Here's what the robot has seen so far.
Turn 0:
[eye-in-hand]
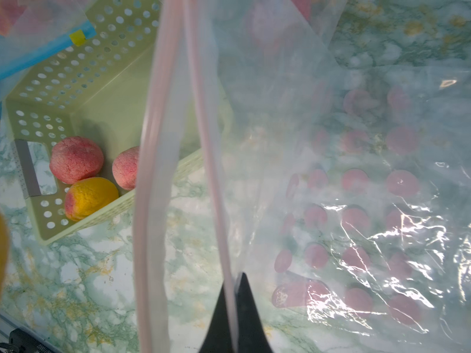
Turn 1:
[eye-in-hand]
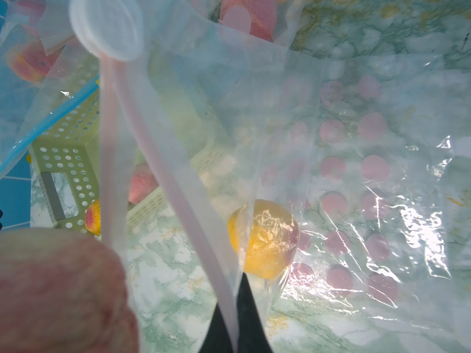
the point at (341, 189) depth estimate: 23.3 cm
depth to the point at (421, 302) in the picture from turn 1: 21.0 cm
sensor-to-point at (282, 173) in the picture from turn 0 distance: 24.9 cm
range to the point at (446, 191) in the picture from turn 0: 20.4 cm
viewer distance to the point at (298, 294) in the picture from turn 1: 25.0 cm
